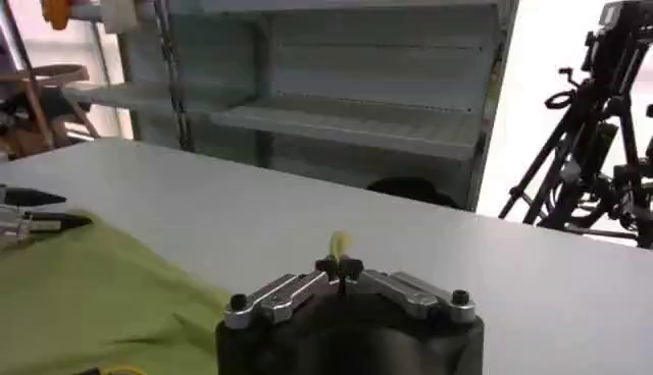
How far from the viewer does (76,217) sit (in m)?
0.41

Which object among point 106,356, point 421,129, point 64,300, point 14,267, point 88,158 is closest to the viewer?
point 106,356

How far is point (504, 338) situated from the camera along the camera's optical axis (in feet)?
0.87

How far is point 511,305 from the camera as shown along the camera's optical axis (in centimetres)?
29.5

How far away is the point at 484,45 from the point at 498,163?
403 mm

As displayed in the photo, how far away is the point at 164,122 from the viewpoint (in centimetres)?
182.3

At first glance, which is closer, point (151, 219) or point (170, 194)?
point (151, 219)

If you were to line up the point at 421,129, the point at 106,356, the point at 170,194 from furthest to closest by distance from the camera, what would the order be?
the point at 421,129
the point at 170,194
the point at 106,356

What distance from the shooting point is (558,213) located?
80.5 centimetres

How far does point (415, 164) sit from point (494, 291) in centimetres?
99.6

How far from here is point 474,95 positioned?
112.5cm

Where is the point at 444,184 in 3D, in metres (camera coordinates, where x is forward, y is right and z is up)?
(1.250, 0.421, 0.033)

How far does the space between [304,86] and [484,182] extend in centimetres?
80.0

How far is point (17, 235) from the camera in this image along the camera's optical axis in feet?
1.20

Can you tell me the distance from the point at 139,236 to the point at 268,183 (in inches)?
7.63

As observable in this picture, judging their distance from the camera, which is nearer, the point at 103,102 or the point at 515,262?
the point at 515,262

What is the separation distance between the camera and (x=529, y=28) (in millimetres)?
1021

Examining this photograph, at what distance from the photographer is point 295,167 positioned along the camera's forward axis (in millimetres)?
1523

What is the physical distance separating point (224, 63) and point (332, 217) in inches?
41.25

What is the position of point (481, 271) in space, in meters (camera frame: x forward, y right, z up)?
(0.336, 0.150, -0.077)

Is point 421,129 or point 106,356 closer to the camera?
point 106,356

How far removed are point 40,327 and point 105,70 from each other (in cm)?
263.8

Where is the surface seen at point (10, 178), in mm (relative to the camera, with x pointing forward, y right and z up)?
(547, -522, 25)
